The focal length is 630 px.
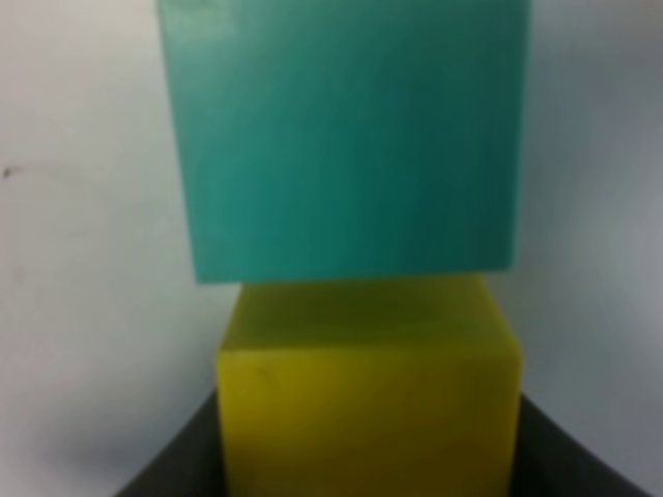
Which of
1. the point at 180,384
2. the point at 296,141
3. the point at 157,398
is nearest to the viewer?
the point at 296,141

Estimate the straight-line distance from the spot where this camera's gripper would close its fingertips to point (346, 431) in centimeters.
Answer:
2.9

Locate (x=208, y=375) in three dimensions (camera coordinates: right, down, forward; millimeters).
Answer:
(-26, 26, 131)

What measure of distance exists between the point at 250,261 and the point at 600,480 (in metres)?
0.063

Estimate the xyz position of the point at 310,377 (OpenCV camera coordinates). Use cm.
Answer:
(-0.3, 1.8, 8.9)

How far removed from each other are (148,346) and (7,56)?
0.192ft

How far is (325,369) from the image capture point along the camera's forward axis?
8.9cm

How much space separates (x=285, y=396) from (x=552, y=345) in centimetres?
6.8

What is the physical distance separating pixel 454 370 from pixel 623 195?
0.056 meters

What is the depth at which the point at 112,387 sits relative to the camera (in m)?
0.130

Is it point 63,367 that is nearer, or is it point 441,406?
point 441,406

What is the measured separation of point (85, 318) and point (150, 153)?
0.117ft

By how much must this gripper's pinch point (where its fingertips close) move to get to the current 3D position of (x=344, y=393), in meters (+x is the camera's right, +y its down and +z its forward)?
(-0.001, -0.009, -0.030)

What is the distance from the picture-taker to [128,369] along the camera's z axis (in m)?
0.129

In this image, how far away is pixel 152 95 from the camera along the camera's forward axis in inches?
4.37

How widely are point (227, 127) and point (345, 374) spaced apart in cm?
3.7

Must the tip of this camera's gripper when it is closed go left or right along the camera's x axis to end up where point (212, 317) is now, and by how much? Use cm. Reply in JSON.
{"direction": "left", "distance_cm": 2.7}

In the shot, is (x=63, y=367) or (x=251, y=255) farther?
(x=63, y=367)

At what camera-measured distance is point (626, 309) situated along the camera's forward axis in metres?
0.130

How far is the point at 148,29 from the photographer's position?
108 mm

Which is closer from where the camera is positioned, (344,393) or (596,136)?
(344,393)

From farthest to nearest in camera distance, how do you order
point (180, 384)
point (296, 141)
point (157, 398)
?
point (180, 384)
point (157, 398)
point (296, 141)

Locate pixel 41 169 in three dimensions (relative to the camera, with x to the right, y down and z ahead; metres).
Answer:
(-0.052, -0.014, 0.114)

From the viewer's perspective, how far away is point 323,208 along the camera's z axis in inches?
3.29

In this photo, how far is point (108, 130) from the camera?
112 mm

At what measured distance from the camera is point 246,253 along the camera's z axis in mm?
86
